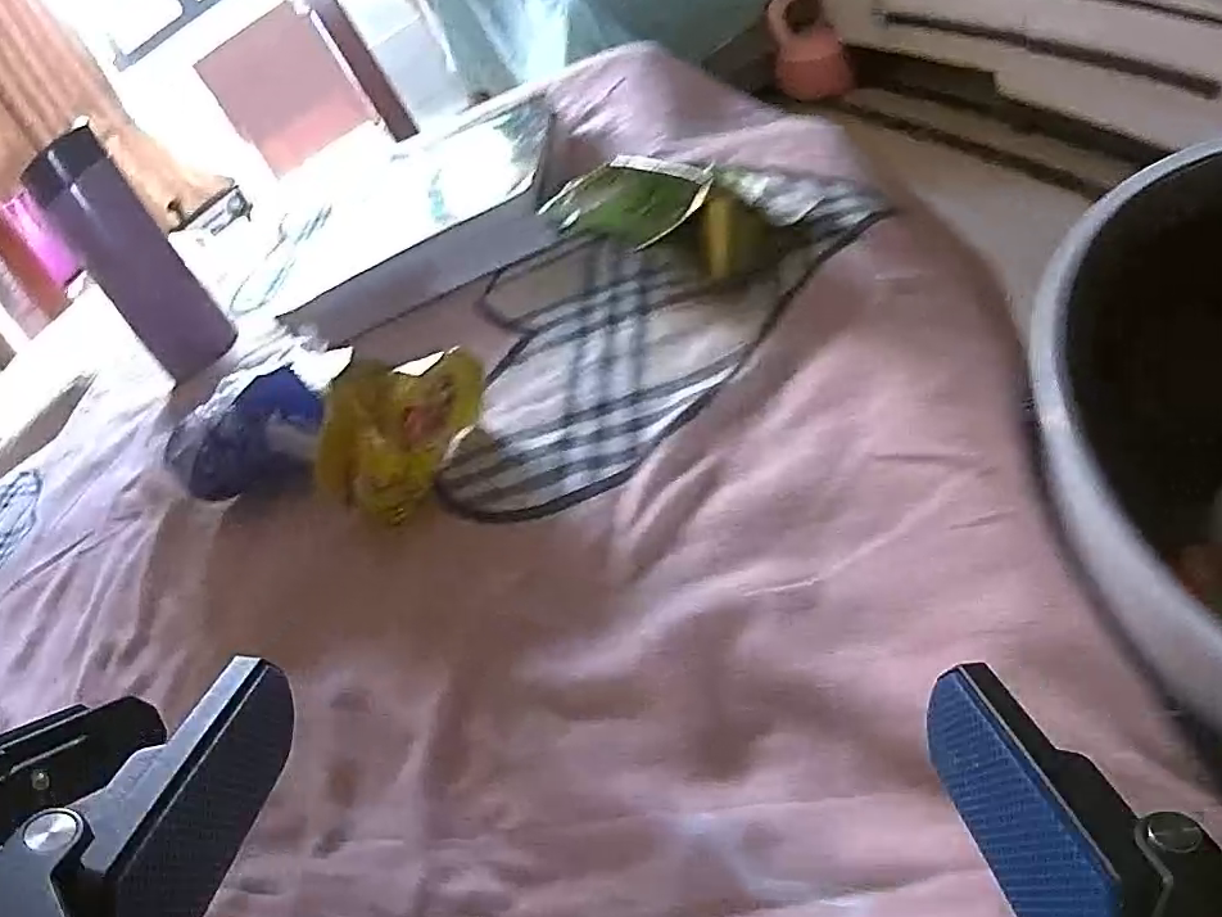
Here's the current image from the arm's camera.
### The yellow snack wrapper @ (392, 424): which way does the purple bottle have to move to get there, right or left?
right

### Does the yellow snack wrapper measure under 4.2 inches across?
yes

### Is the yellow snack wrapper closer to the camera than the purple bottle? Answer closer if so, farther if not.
closer

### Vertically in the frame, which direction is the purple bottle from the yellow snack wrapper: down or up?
up

